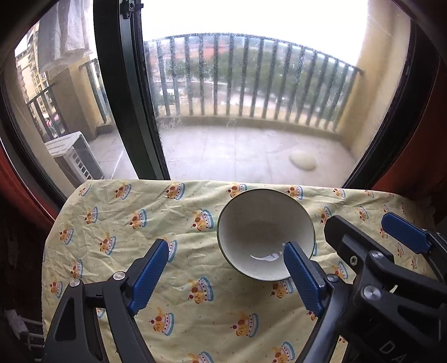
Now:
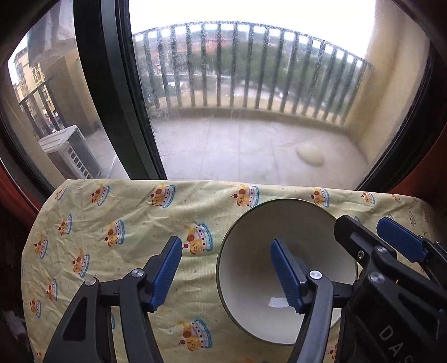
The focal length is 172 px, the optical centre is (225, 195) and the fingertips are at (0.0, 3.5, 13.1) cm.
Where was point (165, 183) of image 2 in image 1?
[177, 182]
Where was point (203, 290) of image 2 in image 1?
[207, 256]
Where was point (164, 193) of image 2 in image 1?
[177, 189]
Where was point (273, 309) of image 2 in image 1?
[256, 262]
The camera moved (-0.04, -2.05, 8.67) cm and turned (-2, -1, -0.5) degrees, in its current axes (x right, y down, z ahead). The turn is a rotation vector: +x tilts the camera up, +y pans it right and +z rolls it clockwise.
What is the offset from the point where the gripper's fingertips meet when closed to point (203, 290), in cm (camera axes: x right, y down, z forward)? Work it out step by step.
Match in image 1: (207, 256)
Lens distortion: too large to triangulate
Estimated depth ≈ 16.7 cm
Right of the camera ≈ -2.4 cm
Down from the camera ≈ 10.4 cm
Offset = (right, down, depth) - fingertips = (-2.4, 10.4, 16.7) - (0.0, 3.5, 13.1) = (-2.4, 6.9, 3.6) cm
Between the fingers? no
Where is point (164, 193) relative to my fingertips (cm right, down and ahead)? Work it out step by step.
Match in image 1: (177, 189)
Lens distortion: too large to triangulate
Estimated depth ≈ 23.5 cm
Right of the camera ≈ -8.7 cm
Down from the camera ≈ -0.2 cm
Offset = (right, down, depth) - fingertips = (-8.7, -0.2, 23.5) - (0.0, 3.5, 13.1) = (-8.7, -3.7, 10.4) cm
Between the fingers? no
